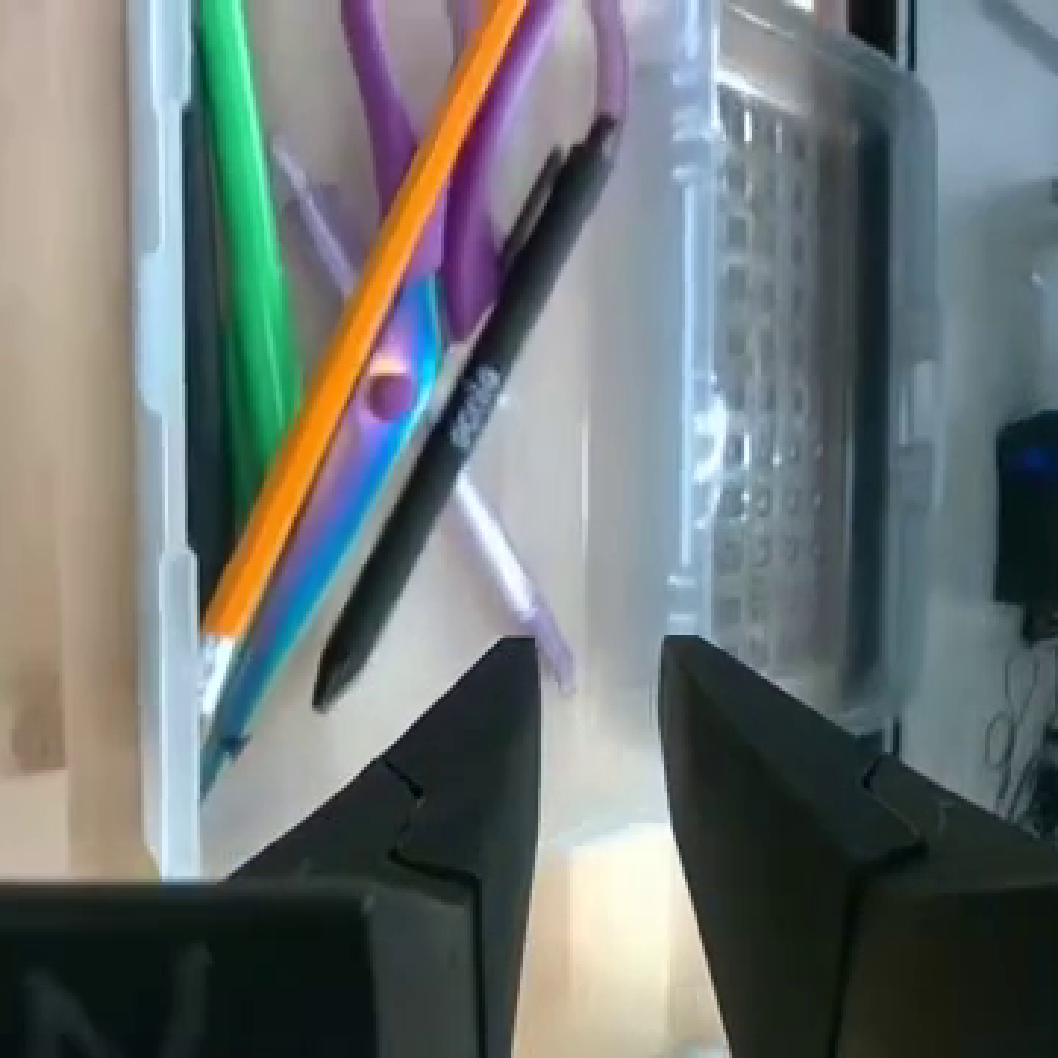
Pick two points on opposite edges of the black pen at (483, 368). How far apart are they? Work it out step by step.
Actual size ≈ 15.4 cm
Endpoints: (317, 705), (608, 118)
Apparent size = √((608 − 317)² + (705 − 118)²) = 655 px
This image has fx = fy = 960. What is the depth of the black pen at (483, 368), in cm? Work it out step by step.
Depth = focal length × actual size / apparent size = 960 × 15.4 / 655 = 22.6 cm
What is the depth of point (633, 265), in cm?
24.3
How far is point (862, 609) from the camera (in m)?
0.341
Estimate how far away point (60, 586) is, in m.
0.174
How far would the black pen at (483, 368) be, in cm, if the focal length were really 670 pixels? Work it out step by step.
Depth = focal length × actual size / apparent size = 670 × 15.4 / 655 = 15.8 cm
